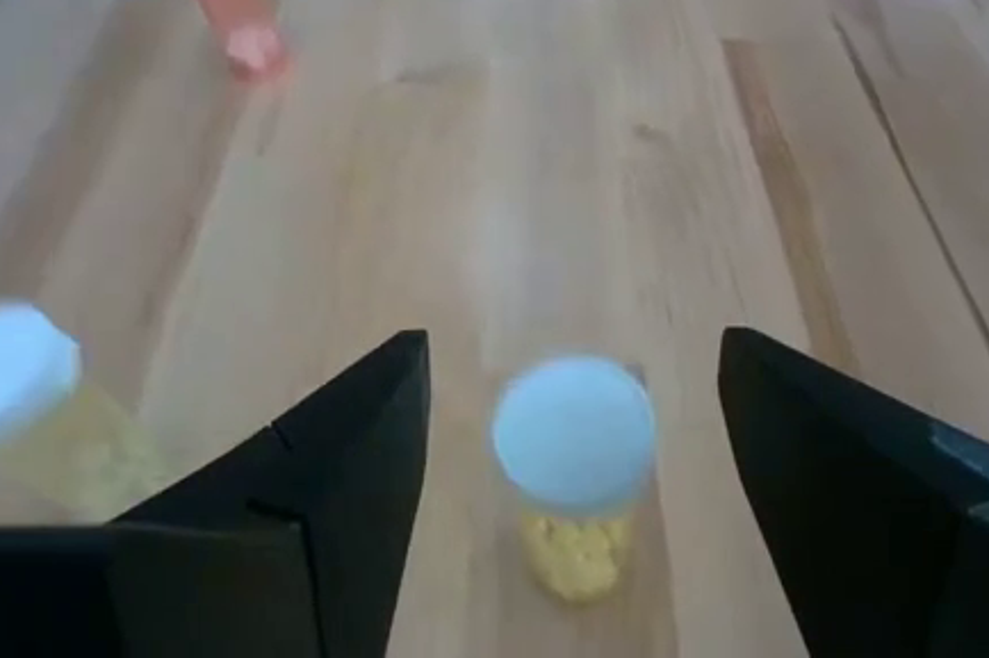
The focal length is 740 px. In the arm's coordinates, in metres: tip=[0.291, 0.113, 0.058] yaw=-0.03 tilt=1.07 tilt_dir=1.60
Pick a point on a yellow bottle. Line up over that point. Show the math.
Yellow bottle: at (575, 465)
Spot straight below the gripper: (595, 409)
Gap right in the image ≈ -0.004 m
Gap up in the image ≈ -0.009 m
Image right, in the arm's axes = (cos(yaw), sin(yaw)) = (cos(-0.03), sin(-0.03)) = (1.000, -0.030)
Image up, in the arm's axes = (-sin(yaw), cos(yaw)) = (0.030, 1.000)
Move = gap right · image right + gap up · image up = -0.004 · (1.000, -0.030) + (-0.009) · (0.030, 1.000) = (-0.004, -0.009) m
Target = tip + move = (0.291, 0.113) + (-0.004, -0.009) = (0.287, 0.104) m
Distance to move = √((-0.004)² + (-0.009)²) = 0.010 m
Lined up to begin with (within 0.02 m)? 0.010 < 0.02, so yes
